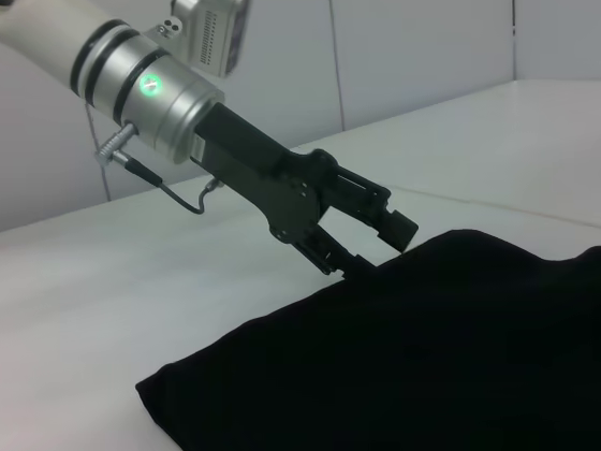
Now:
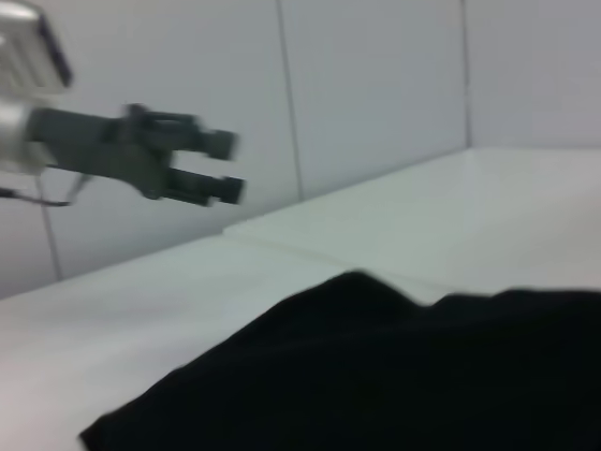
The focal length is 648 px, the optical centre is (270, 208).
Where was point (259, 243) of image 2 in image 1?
hidden
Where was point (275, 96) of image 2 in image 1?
[320, 23]
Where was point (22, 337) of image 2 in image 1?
[81, 250]
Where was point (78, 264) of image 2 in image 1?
[127, 189]
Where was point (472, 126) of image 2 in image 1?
[520, 58]
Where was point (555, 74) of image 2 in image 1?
out of view
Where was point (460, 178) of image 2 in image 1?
[507, 109]
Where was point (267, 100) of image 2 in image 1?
[312, 28]
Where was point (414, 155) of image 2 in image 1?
[459, 87]
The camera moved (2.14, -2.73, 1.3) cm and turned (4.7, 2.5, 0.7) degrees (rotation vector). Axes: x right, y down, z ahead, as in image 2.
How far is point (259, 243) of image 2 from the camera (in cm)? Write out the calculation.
Match in image 1: hidden, so can't triangulate
Estimated depth ~ 85.3 cm
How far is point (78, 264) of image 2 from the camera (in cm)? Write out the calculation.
Match in image 1: (127, 189)
Lens distortion: small
Without the rotation = (127, 189) rotated by (-4.7, -2.5, -0.7) degrees = (97, 244)
Shift in y = 244 - 264 = -20 px
Pixels from centre = 244 - 208 = 36 px
Depth = (focal length * move down - pixels from centre * move ahead) / shift = (648 * (-2.73) - 36 * 1.3) / (-20) = (-1769.04 - 46.8) / (-20) = -1815.84 / (-20) = 90.8 cm
